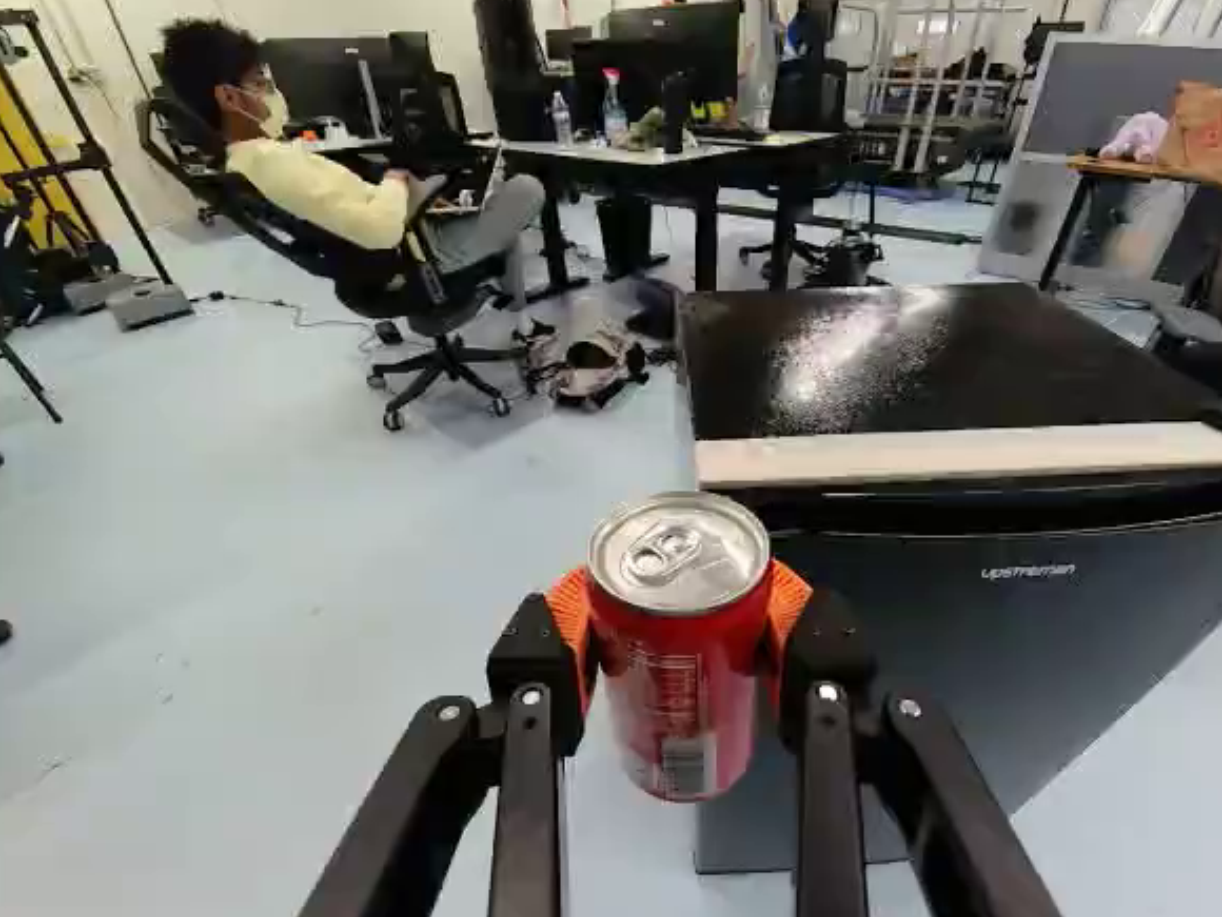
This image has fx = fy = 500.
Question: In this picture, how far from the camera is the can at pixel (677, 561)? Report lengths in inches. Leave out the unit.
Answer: 5.7

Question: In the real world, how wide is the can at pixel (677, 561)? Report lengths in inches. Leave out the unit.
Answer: 1.8

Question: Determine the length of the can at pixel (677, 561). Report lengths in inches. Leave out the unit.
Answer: 4.3

